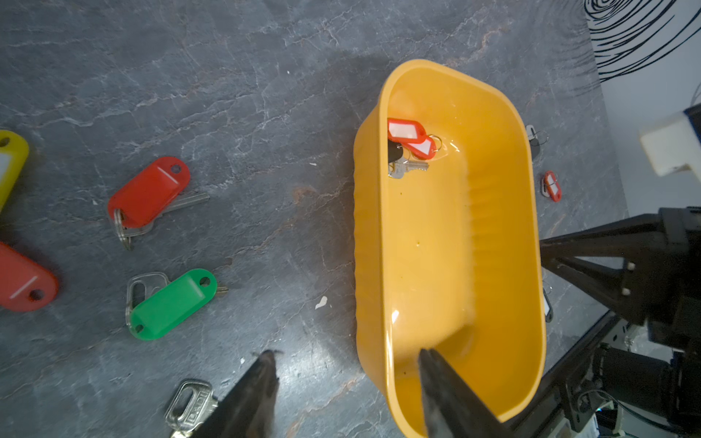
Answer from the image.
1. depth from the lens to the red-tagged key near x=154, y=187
Approximately 0.151 m
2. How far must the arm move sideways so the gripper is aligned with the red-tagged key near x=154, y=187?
Left 0.119 m
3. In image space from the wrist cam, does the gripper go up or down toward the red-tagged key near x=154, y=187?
Up
